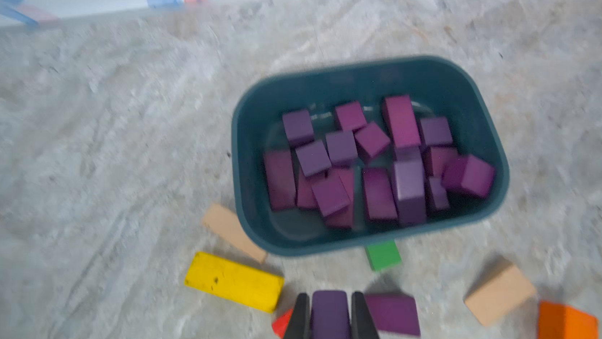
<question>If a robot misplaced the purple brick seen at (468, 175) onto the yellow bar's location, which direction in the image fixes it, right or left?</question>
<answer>Right.</answer>
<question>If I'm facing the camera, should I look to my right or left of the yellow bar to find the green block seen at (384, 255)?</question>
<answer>Left.</answer>
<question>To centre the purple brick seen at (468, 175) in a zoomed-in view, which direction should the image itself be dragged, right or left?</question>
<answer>Left.</answer>
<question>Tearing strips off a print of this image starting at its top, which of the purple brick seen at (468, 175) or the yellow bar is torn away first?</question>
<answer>The purple brick.</answer>
